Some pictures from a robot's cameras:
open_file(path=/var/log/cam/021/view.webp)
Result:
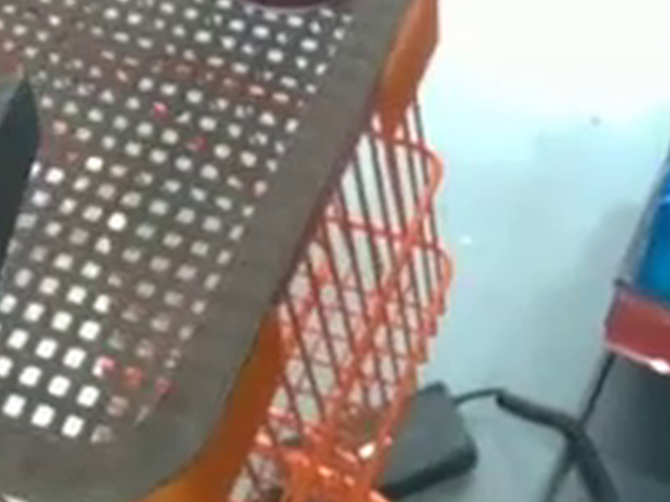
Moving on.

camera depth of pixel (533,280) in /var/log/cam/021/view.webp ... 1.24 m
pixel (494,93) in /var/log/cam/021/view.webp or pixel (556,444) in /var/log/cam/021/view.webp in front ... pixel (556,444) in /var/log/cam/021/view.webp
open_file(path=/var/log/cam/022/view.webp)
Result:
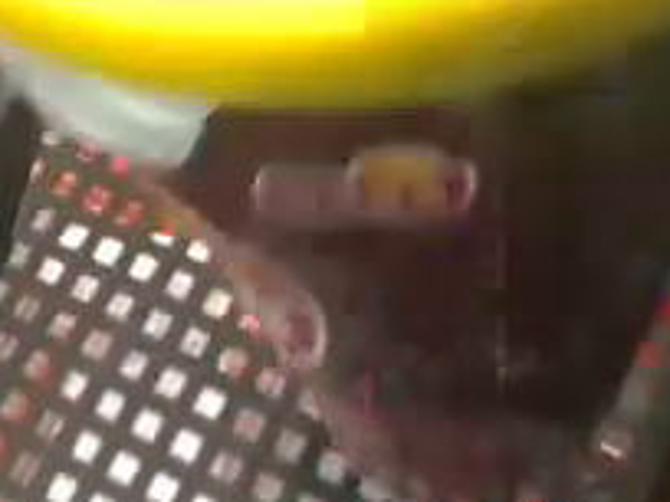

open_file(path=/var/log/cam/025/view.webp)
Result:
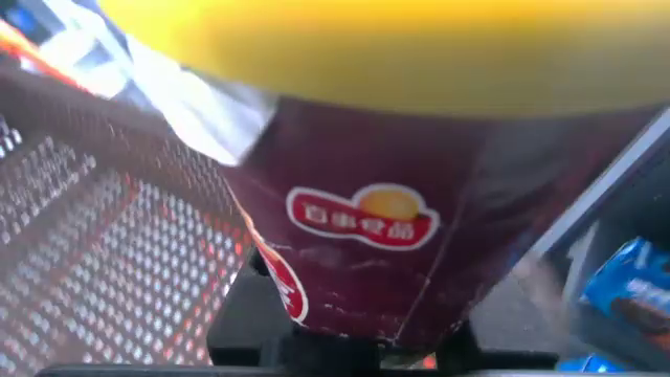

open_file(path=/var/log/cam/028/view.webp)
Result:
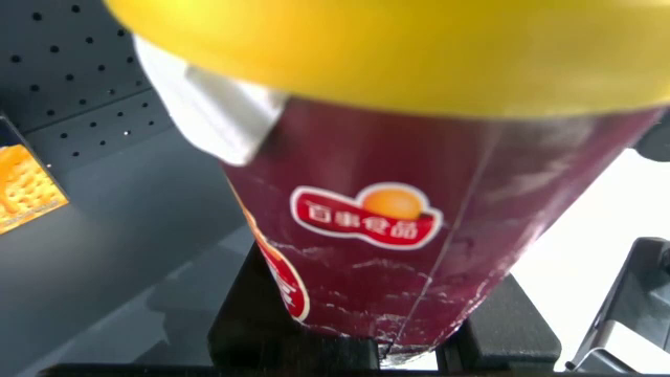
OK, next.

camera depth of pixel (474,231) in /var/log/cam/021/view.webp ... 1.28 m
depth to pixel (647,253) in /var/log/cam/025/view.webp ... 0.42 m
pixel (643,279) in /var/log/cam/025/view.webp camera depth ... 0.42 m
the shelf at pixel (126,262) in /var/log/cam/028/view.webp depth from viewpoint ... 0.30 m
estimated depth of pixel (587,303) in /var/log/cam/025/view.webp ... 0.48 m
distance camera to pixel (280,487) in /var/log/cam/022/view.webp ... 0.30 m
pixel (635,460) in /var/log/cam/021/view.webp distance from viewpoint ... 1.07 m
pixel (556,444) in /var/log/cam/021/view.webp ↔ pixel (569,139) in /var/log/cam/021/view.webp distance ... 0.40 m
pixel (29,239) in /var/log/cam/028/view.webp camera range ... 0.29 m
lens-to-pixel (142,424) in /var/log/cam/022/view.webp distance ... 0.31 m
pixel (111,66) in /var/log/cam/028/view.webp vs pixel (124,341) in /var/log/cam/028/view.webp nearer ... pixel (124,341) in /var/log/cam/028/view.webp
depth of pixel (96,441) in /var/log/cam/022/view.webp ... 0.31 m
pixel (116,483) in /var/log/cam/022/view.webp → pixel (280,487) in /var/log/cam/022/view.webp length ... 0.04 m
